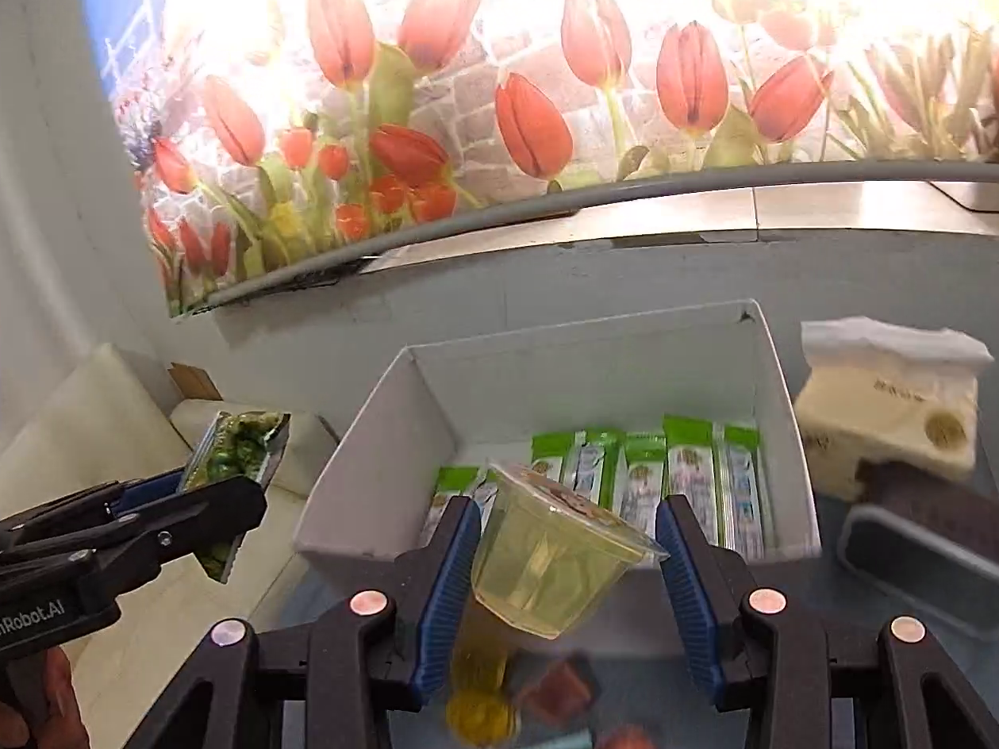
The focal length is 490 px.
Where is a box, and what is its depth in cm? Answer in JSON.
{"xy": [468, 402], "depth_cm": 42.7}
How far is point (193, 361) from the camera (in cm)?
93.9
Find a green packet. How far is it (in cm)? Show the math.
Position in the image: (689, 438)
Edges: (665, 482), (716, 478)
Apparent size = sqrt((716 - 665)^2 + (482 - 478)^2) = 51 px
Physical size: about 3.6 cm
Depth = focal length * physical size / apparent size = 490 * 3.6 / 51 = 34.6 cm
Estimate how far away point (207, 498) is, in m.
0.119
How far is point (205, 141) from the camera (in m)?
0.441
